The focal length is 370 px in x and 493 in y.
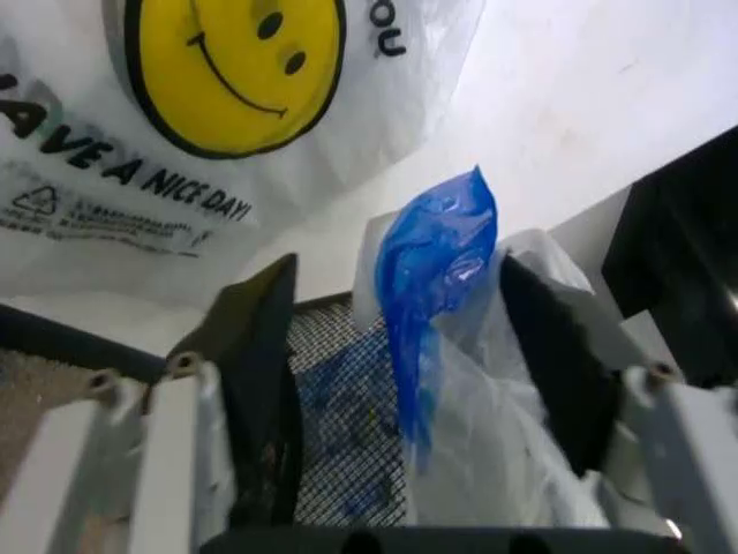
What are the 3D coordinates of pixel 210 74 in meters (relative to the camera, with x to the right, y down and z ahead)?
(-0.084, -0.084, 0.197)

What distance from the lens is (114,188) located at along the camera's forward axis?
0.208 metres

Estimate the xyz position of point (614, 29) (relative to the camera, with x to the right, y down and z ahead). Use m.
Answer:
(0.237, -0.186, 0.358)

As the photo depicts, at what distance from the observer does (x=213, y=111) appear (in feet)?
0.718

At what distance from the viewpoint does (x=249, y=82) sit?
8.67 inches

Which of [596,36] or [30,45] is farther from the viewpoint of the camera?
[596,36]

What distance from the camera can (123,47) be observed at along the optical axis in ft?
0.524

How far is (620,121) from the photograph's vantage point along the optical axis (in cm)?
47.2

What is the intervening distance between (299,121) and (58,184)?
15.3cm

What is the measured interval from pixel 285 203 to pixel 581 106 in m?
0.347

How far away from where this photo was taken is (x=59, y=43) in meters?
0.150

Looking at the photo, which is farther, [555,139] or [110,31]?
[555,139]

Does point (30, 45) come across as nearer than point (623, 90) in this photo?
Yes

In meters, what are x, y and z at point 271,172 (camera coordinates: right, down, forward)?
(-0.080, -0.069, 0.307)

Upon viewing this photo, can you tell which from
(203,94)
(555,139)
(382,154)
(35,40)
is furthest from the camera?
(555,139)

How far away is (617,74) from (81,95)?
48.0 centimetres

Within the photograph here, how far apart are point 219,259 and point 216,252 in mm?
12

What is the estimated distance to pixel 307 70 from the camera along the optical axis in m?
0.246

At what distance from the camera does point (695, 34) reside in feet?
1.302

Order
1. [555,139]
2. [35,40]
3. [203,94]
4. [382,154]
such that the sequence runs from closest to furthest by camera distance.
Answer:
[35,40]
[203,94]
[382,154]
[555,139]

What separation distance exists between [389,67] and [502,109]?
165 mm

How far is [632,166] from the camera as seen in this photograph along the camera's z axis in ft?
1.853

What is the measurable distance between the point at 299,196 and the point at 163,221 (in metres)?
0.123
